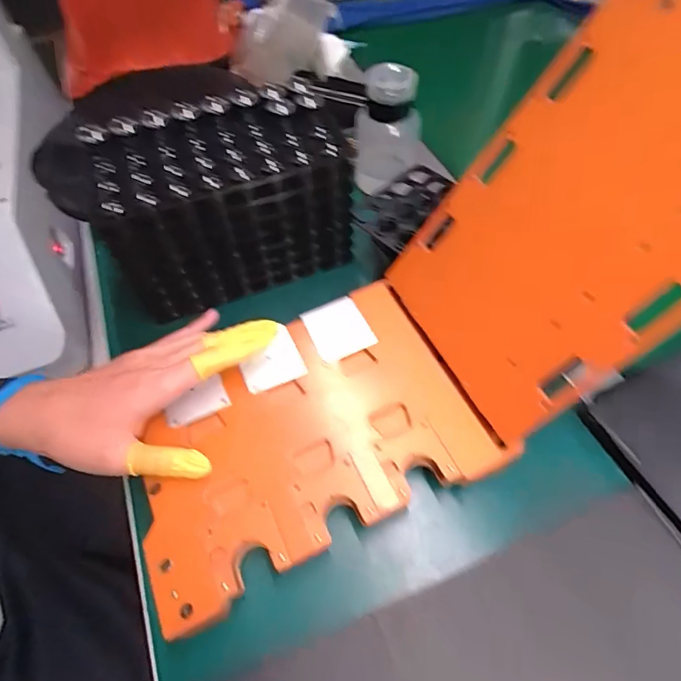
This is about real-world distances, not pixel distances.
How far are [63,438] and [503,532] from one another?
0.301m

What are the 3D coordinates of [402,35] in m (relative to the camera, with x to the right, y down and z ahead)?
(0.092, -0.456, 0.661)

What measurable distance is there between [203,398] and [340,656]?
191 mm

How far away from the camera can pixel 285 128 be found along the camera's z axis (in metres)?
0.344

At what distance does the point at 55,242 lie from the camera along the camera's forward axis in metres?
0.621

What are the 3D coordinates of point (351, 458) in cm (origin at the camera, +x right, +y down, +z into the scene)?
(0.8, 8.0, 30.1)

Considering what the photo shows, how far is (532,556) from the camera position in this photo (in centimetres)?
29.7

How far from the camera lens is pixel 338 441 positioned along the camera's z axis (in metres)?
0.307

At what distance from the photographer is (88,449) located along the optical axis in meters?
0.285

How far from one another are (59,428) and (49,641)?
0.274m

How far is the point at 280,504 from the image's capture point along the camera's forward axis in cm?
28.5

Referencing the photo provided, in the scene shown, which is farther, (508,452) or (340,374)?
(340,374)

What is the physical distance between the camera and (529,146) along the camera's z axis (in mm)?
280

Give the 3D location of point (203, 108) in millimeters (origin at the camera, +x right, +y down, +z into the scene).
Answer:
(-108, -182, 347)

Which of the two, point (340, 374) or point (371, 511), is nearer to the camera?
point (371, 511)

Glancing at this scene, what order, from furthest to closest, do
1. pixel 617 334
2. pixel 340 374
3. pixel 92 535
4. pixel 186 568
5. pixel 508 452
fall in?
pixel 92 535 → pixel 340 374 → pixel 508 452 → pixel 186 568 → pixel 617 334

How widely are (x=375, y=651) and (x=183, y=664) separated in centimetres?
11.9

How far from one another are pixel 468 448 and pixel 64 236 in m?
0.618

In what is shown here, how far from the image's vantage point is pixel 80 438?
28.7 centimetres

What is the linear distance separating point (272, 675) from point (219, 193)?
0.319 m

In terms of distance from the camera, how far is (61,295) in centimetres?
60.6

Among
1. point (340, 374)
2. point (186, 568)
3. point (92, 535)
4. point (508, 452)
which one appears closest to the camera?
point (186, 568)

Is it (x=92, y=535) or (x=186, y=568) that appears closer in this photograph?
(x=186, y=568)
